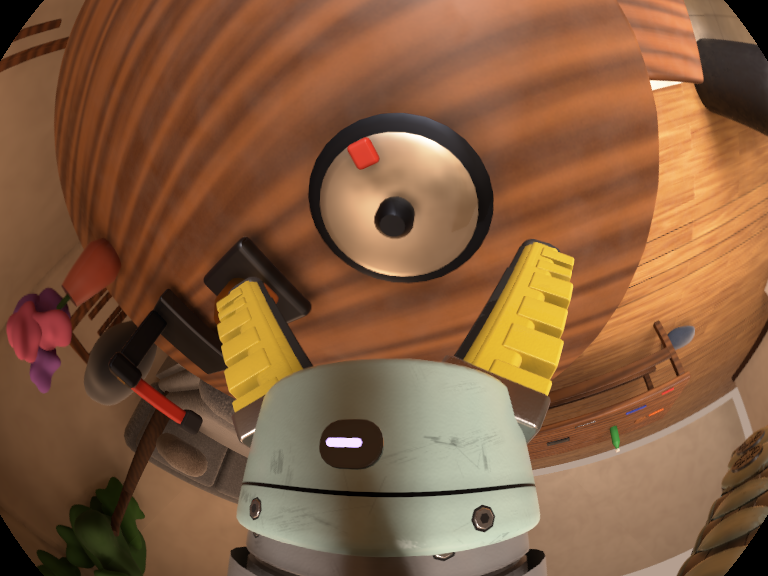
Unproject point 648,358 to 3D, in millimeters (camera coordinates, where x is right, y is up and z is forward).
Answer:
(1583, -422, 1010)

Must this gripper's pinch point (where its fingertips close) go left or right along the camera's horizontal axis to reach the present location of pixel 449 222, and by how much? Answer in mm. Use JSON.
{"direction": "right", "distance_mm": 42}

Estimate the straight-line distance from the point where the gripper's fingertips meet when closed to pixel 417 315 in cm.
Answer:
17.9

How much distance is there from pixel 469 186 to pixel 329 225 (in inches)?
4.08

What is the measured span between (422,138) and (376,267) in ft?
0.344

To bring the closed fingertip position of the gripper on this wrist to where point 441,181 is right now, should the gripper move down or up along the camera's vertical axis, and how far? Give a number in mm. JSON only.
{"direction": "up", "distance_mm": 66}

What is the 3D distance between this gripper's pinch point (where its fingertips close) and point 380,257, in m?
0.089

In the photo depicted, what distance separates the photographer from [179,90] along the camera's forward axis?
0.153 metres

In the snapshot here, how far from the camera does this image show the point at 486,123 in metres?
0.155

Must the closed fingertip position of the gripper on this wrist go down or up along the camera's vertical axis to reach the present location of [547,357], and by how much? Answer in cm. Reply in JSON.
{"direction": "down", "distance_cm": 1.9}

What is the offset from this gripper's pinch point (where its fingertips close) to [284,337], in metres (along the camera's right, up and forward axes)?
(-0.035, -0.018, -0.036)

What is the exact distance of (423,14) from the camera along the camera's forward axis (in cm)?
11.0

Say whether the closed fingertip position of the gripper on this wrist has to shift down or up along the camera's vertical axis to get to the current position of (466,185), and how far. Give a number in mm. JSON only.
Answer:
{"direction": "up", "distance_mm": 63}

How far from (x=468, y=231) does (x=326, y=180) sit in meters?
0.104

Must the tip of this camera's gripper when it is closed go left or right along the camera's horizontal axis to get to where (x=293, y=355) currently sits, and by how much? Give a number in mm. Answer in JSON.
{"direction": "left", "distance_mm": 30}

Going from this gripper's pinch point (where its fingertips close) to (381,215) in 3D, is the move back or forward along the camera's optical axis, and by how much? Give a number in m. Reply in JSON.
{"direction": "forward", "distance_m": 0.045}

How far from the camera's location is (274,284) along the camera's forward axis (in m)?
0.256

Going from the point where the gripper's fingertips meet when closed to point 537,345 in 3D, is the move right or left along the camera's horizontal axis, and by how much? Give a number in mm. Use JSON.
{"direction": "right", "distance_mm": 37}

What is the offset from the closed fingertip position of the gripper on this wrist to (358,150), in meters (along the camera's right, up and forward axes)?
(-0.018, 0.081, 0.029)

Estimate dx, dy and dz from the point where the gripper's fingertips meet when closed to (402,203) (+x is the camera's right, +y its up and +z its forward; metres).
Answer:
(0.009, 0.052, 0.045)
